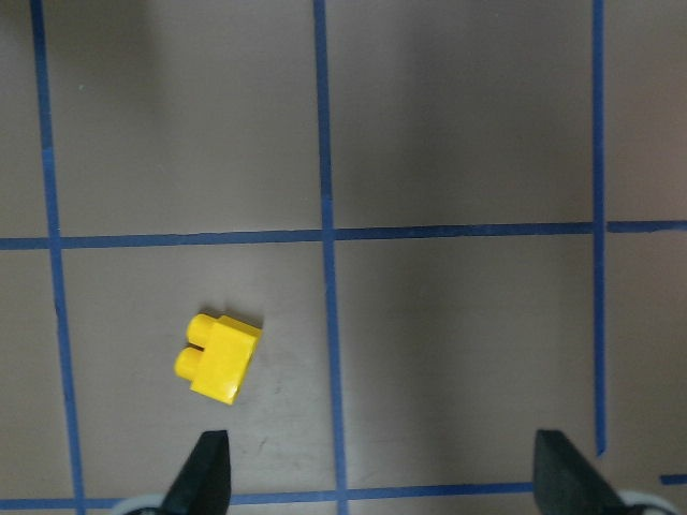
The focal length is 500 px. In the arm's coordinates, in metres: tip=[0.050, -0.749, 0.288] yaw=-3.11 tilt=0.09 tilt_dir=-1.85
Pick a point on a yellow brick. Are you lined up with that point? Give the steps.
Yellow brick: at (219, 357)
Spot straight below the gripper: (354, 316)
Error right in the image ~ -0.114 m
Error up in the image ~ -0.028 m
Image right, in the arm's axes = (cos(yaw), sin(yaw)) = (cos(-3.11), sin(-3.11)) = (-1.000, -0.032)
Image up, in the arm's axes = (-sin(yaw), cos(yaw)) = (0.032, -1.000)
Move = error right * image right + error up * image up = -0.114 * (-1.000, -0.032) + (-0.028) * (0.032, -1.000) = (0.113, 0.032) m
Target = tip + move = (0.050, -0.749) + (0.113, 0.032) = (0.163, -0.717) m
Length of the move = sqrt(0.113**2 + 0.032**2) = 0.117 m
Lined up (within 0.02 m)? 0.117 >= 0.02, so no
